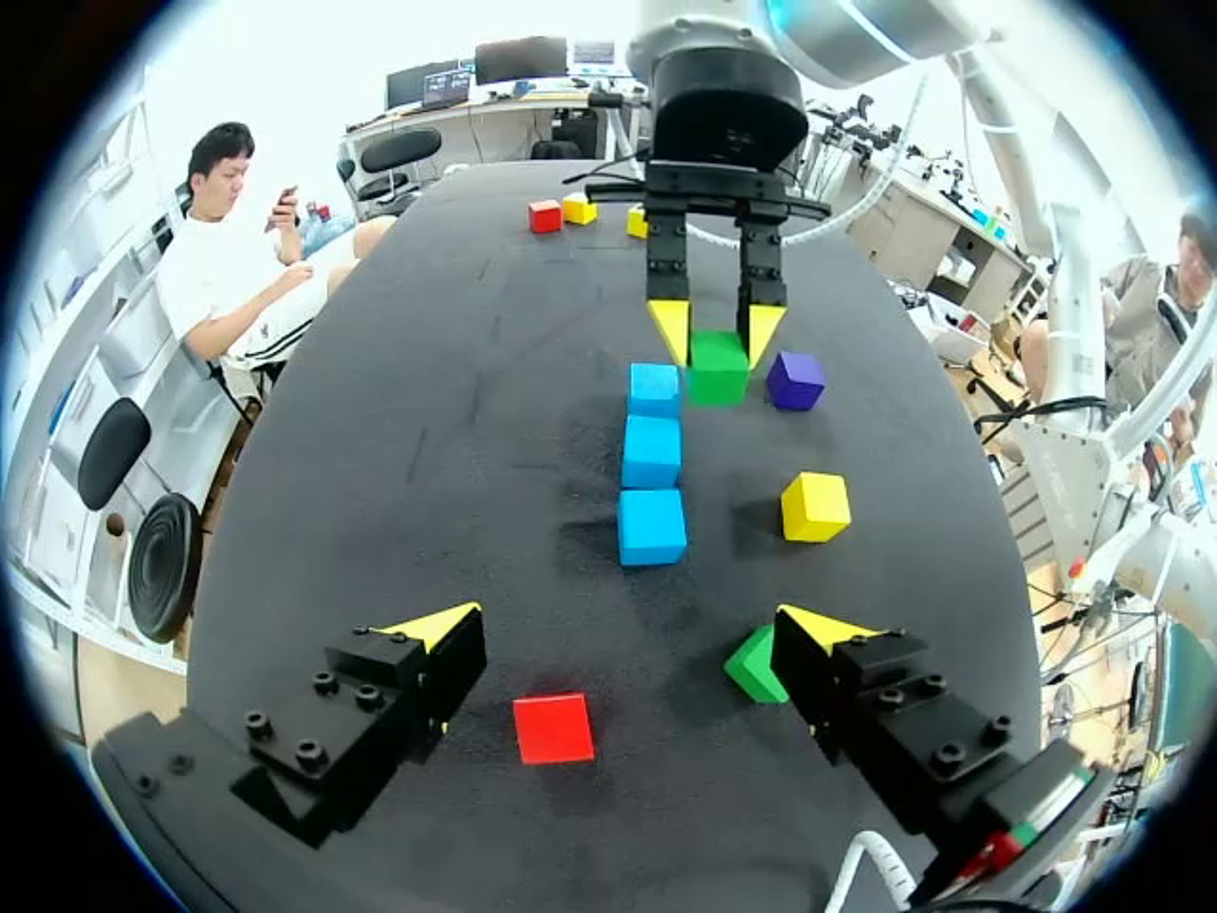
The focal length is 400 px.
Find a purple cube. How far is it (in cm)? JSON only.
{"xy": [795, 381], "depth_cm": 25.4}
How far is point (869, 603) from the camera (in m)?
0.205
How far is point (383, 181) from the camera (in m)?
1.497
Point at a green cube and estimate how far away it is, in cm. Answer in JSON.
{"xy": [719, 360], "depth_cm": 19.7}
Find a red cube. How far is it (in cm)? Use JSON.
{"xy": [552, 723], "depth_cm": 14.0}
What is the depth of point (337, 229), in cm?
121.4
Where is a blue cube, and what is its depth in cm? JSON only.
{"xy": [649, 518], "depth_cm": 19.4}
